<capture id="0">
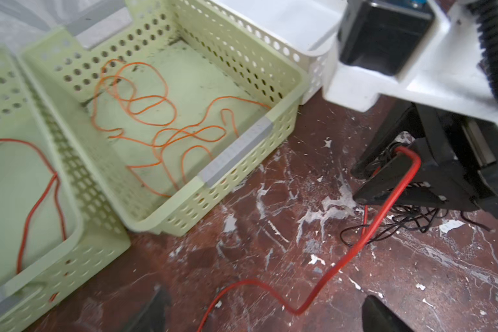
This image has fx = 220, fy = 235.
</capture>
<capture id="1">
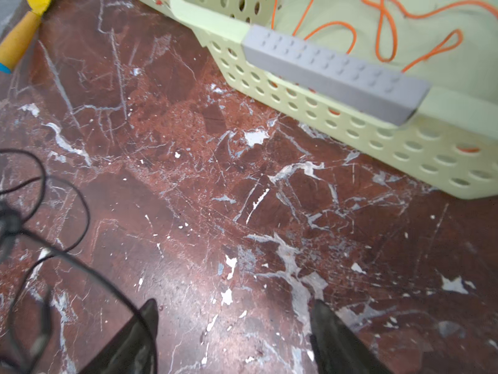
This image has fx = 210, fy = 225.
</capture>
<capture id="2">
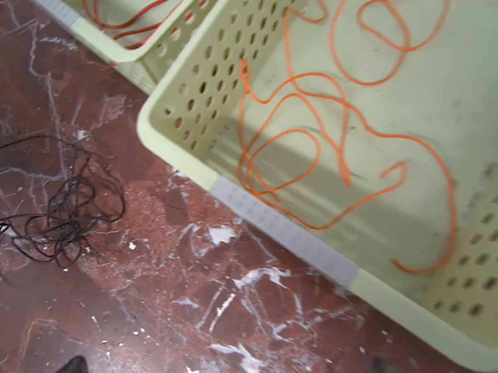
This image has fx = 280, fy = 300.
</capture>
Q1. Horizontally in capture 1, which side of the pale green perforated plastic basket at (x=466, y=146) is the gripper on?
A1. Left

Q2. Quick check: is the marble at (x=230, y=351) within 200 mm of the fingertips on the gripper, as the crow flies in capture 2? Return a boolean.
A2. True

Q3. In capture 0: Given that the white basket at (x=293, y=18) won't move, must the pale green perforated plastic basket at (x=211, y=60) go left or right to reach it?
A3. Right

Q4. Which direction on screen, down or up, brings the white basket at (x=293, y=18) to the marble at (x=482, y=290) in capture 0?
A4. Down

